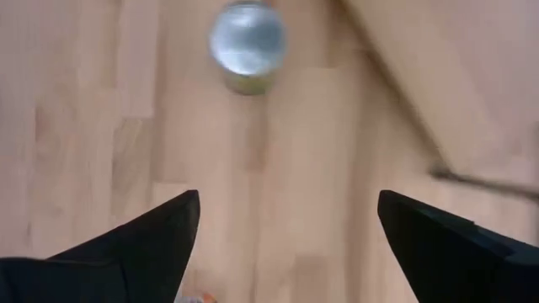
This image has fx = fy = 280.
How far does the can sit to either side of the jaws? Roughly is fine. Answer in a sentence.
It's 3 centimeters left.

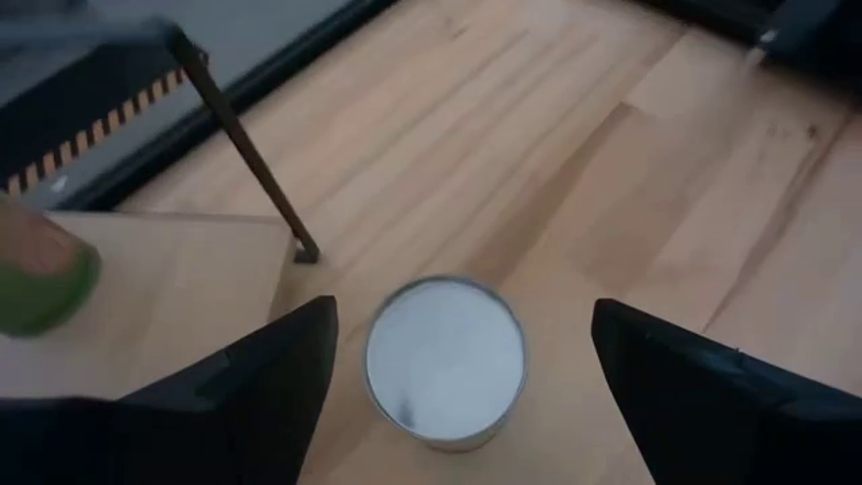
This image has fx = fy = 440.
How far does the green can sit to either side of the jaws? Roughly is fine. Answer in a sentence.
It's 22 centimeters left.

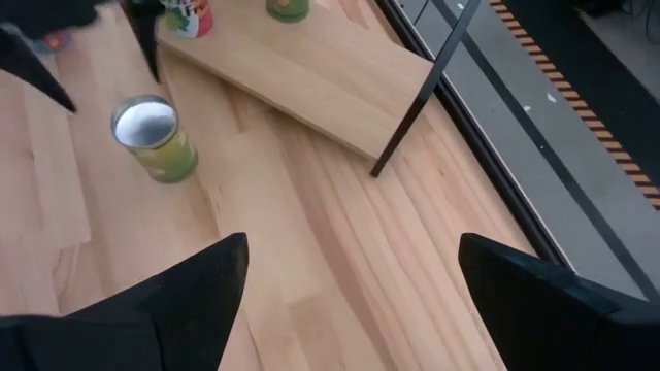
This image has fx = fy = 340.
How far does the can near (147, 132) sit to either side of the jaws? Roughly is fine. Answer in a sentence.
It's 20 centimeters left.

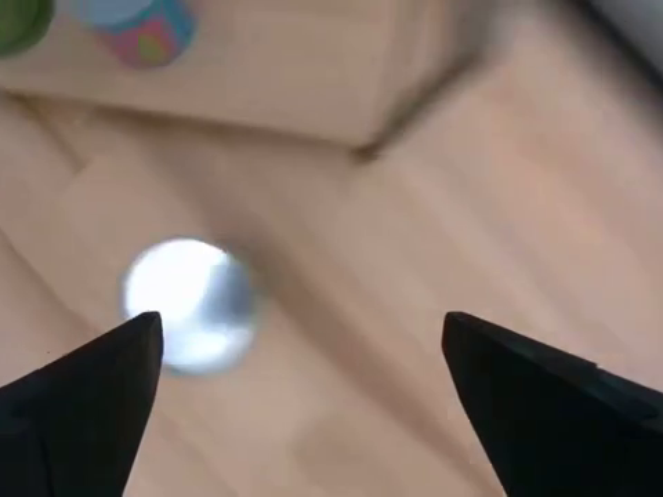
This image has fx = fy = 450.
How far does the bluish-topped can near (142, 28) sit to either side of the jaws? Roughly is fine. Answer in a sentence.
It's 7 centimeters left.

